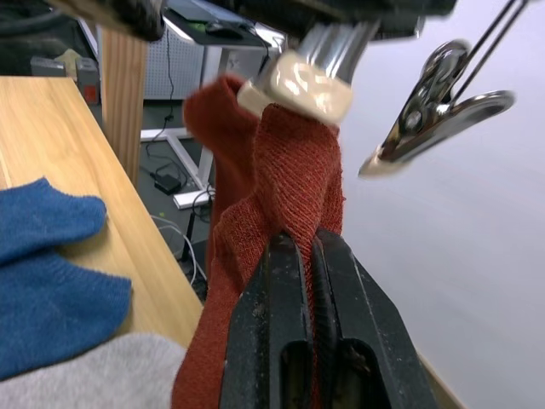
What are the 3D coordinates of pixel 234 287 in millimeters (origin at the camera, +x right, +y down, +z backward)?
(-12, 29, -111)

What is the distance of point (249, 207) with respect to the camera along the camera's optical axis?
10.4cm

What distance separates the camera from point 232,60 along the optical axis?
1.022 meters

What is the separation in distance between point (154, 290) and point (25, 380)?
0.328ft

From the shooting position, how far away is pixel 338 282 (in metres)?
0.070

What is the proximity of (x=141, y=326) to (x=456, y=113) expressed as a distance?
251 mm

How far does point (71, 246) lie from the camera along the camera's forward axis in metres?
0.286

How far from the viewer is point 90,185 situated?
0.353 m

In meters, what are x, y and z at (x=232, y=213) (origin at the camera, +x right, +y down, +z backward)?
(-0.012, 0.004, -0.108)

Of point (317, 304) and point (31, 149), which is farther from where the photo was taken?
point (31, 149)

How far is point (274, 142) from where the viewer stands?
0.098 metres

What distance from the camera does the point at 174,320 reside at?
26.4 cm

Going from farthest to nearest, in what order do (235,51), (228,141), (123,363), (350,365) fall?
(235,51) > (123,363) > (228,141) > (350,365)

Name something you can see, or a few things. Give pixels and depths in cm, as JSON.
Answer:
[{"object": "red sock", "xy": [281, 188], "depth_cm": 9.4}]

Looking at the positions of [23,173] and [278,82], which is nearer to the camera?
[278,82]

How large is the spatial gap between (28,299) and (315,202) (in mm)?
245

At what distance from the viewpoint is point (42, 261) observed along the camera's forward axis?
0.855 feet

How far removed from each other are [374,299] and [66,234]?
0.286 metres
